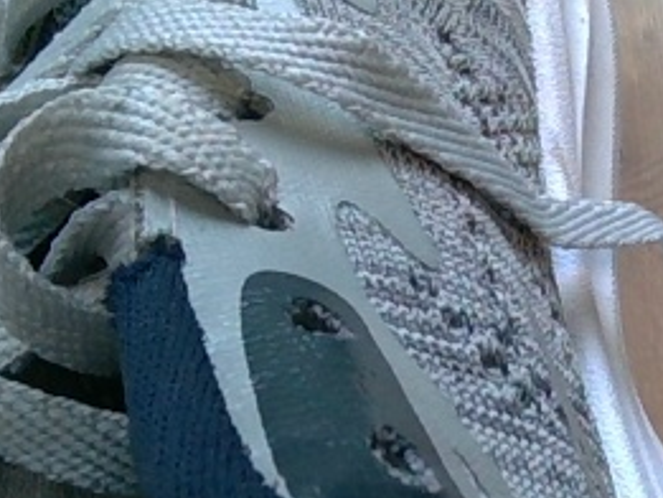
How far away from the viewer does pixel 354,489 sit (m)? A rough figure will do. 0.06 metres
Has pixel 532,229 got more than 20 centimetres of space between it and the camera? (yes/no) no
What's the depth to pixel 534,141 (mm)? 125 millimetres
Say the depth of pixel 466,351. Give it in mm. 81 millimetres
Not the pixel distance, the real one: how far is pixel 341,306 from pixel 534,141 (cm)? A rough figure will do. 6 centimetres
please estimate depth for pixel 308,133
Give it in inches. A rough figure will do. 3 inches
